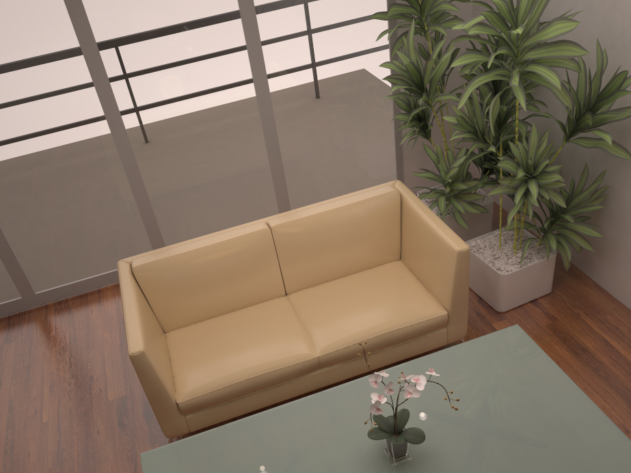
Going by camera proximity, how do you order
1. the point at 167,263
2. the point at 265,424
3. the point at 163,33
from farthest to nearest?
the point at 163,33 → the point at 167,263 → the point at 265,424

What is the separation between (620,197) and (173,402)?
2.75 meters

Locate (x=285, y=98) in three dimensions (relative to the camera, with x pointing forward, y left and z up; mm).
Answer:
(4379, 214, 977)

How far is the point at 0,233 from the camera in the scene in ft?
13.6

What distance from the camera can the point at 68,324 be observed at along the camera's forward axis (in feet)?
14.1

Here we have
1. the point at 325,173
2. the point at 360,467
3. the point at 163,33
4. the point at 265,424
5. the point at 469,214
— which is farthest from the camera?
the point at 325,173

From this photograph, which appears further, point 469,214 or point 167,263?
point 469,214

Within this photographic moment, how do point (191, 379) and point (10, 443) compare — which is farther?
point (10, 443)

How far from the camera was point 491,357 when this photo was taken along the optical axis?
109 inches

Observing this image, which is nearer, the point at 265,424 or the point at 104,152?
the point at 265,424

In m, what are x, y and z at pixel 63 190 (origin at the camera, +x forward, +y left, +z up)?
(4.17, 1.74, 0.32)

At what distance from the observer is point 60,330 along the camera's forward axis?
425 cm

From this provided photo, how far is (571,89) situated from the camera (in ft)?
9.96

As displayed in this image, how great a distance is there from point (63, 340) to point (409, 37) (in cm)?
303

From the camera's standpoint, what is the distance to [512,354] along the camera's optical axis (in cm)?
276

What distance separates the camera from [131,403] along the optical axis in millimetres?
3564

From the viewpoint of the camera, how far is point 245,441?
2531 millimetres

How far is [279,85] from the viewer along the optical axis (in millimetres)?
4325

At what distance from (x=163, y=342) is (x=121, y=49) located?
1886 millimetres

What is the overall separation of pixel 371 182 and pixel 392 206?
1370mm

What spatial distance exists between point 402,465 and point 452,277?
1168mm

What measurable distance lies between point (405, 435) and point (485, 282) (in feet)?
5.94

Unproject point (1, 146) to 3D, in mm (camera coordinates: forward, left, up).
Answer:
(3908, 2023, 576)
